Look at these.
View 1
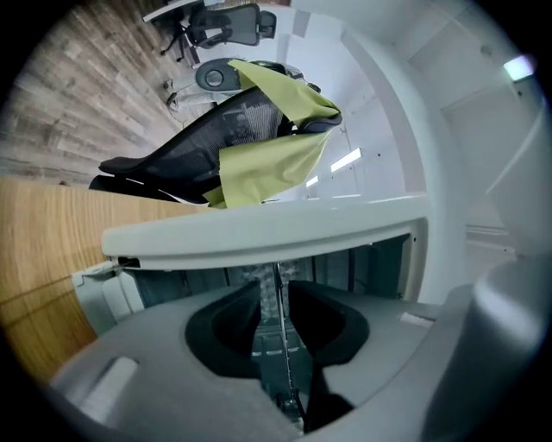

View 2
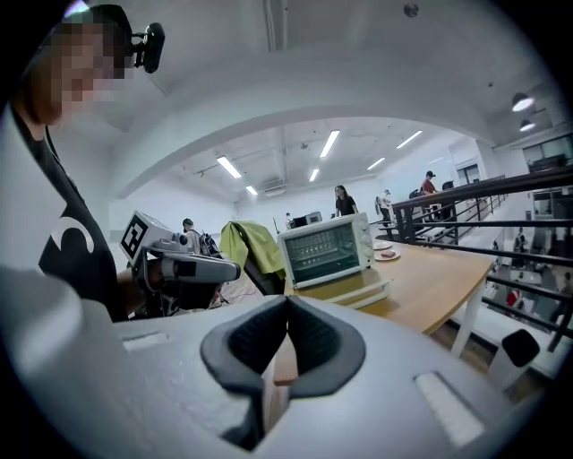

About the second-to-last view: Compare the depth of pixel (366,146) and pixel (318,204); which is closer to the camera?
pixel (318,204)

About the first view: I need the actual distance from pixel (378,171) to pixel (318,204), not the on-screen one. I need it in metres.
3.17

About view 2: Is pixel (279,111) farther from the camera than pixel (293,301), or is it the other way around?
pixel (279,111)

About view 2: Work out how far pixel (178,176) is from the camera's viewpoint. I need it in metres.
2.69

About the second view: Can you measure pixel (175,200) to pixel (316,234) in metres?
3.36

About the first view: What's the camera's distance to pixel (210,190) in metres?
0.54

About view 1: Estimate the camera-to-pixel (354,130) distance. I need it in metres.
2.37

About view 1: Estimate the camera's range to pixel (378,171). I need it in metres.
2.20

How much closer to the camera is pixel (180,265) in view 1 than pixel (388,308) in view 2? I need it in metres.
0.23

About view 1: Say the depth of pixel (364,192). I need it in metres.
2.72

